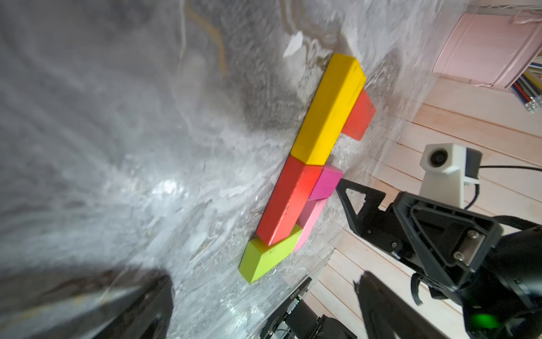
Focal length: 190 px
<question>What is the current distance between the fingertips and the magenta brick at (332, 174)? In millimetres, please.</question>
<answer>Approx. 99 millimetres</answer>
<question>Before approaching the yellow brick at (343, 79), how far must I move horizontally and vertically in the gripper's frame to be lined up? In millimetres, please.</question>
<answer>Right: 42 millimetres and up: 84 millimetres</answer>
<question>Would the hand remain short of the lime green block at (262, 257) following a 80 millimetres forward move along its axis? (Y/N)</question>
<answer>N</answer>
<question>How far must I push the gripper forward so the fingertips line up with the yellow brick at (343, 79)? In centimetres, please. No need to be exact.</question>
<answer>Approx. 5 centimetres</answer>
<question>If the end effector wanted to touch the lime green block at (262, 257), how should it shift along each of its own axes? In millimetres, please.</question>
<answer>Left: 3 millimetres, down: 24 millimetres and forward: 34 millimetres</answer>
